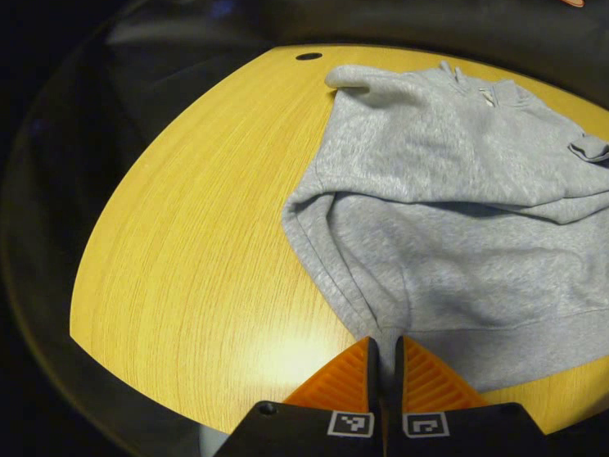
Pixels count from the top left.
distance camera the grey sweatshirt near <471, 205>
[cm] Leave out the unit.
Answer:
16.6
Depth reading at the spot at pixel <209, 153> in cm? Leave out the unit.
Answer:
26.9
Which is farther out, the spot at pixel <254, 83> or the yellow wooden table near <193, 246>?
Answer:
spot at pixel <254, 83>
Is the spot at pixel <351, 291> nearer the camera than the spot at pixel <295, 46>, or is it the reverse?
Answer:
spot at pixel <351, 291>
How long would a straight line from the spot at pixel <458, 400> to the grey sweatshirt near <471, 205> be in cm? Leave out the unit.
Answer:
15.8
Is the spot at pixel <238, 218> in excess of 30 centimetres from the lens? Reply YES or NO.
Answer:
NO
